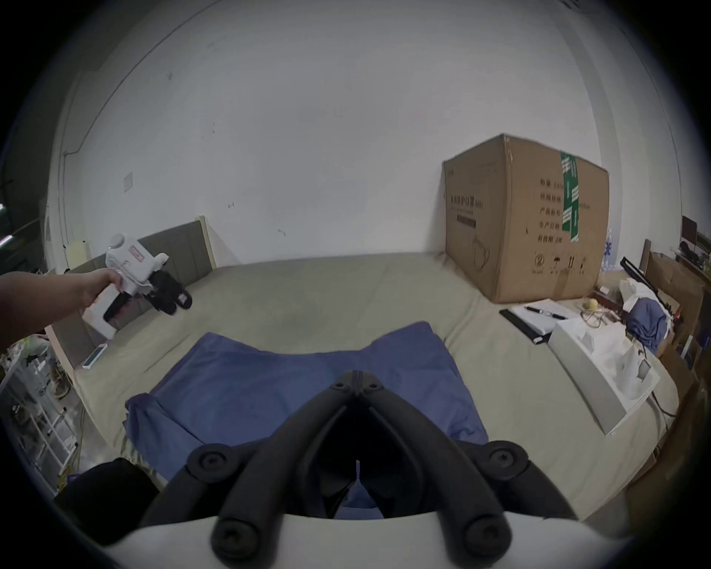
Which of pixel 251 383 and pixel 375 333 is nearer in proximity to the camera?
pixel 251 383

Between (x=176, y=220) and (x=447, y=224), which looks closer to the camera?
(x=447, y=224)

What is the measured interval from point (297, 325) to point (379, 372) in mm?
277

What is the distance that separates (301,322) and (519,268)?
0.648 metres

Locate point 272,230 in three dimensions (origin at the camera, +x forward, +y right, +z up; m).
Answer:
(1.161, -0.491, 0.324)

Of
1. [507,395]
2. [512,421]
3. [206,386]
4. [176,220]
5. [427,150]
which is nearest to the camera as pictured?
[512,421]

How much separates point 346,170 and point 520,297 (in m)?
0.963

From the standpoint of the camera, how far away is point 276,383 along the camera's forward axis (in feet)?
1.138

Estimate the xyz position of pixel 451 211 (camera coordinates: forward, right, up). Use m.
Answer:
(0.914, 0.469, 0.355)

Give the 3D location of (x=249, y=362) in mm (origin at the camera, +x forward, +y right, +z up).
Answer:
(400, -228, -169)

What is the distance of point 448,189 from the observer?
3.003ft

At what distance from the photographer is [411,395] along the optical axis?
11.83 inches

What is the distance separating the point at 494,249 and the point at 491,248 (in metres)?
0.024

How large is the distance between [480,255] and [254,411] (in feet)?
2.502

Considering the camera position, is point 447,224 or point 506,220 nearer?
point 506,220

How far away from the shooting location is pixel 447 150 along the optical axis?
88.3 cm

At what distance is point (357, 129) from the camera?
89.2 centimetres

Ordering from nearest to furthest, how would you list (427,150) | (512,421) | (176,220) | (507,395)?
(512,421), (507,395), (427,150), (176,220)

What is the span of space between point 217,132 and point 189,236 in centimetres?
70.0

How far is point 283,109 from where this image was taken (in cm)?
86.2

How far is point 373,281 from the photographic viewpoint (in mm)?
778

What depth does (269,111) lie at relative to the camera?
867 millimetres

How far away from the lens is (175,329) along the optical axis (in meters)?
0.545
